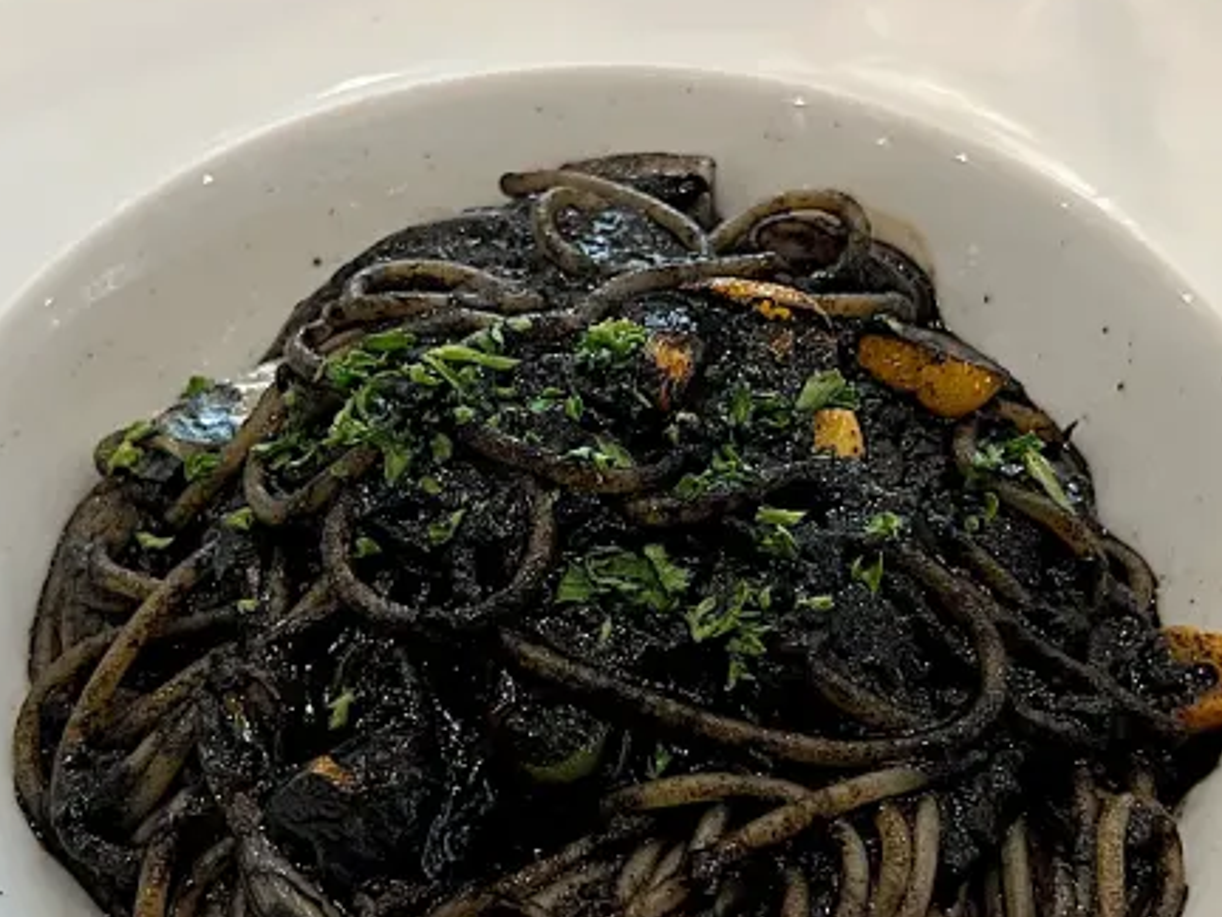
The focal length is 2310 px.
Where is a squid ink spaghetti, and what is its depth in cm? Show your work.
Location: (626, 708)
Edges: (41, 615), (1186, 793)
Size in the image = sqrt((1186 - 41)^2 + (793 - 615)^2) = 1159 px
True size ≈ 14.1 cm
Distance from the camera = focal length * true size / size in the image = 2310 * 14.1 / 1159 = 28.1 cm
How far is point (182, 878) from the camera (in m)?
0.283
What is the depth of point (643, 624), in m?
0.278
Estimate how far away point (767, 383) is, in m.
0.301
